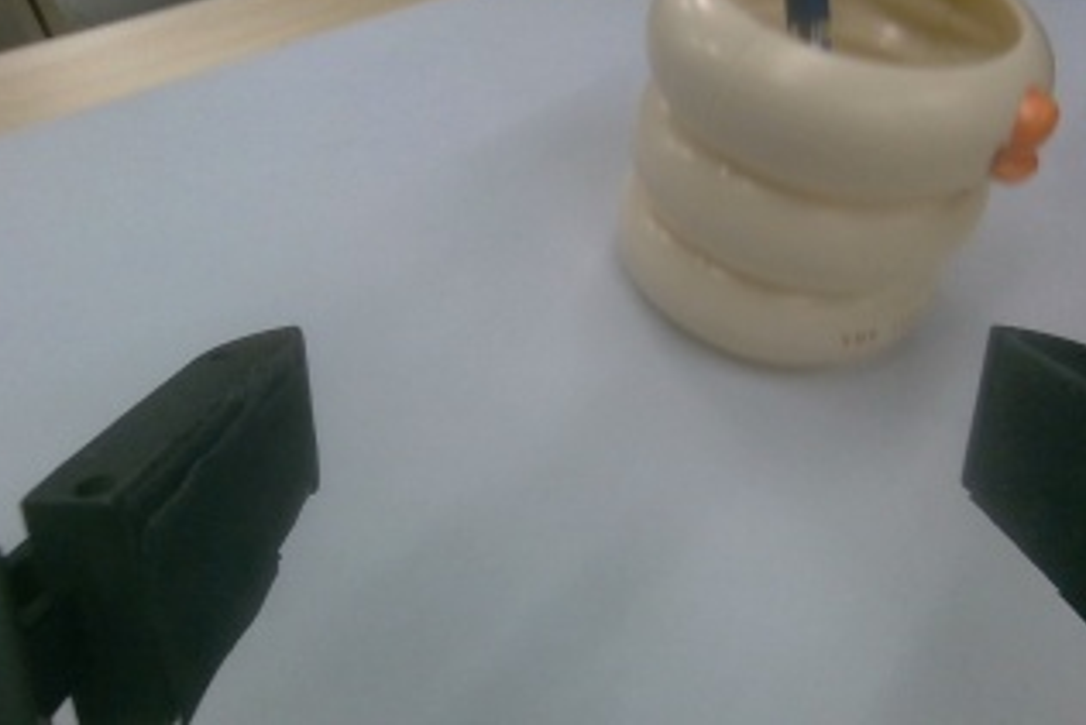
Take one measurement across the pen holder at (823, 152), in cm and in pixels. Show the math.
True size ≈ 9.6 cm
Opposite edges: (639, 123), (1027, 176)
Size in pixels = √((1027 - 639)² + (176 - 123)²) = 392 px
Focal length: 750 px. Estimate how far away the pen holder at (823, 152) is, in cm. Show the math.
Depth = focal length × true size / size in pixels = 750 × 9.6 / 392 = 18.4 cm
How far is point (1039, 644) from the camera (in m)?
0.180
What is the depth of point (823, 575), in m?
0.187
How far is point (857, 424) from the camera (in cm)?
21.9
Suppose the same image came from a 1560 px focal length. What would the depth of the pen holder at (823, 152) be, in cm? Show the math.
Depth = focal length × true size / size in pixels = 1560 × 9.6 / 392 = 38.2 cm
